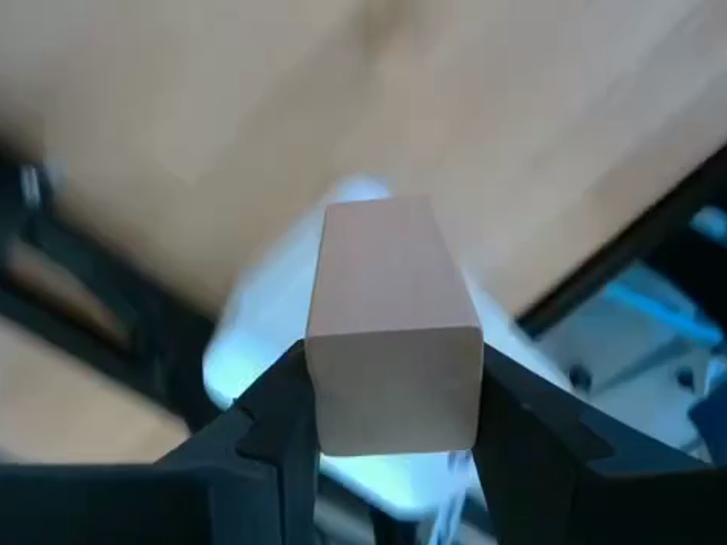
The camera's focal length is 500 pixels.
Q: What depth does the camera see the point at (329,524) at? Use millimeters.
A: 351 mm
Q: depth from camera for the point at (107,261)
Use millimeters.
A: 300 mm
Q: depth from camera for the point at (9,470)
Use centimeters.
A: 3.4 cm
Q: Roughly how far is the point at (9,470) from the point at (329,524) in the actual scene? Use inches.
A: 14.1 in
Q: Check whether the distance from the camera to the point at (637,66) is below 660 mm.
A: Yes
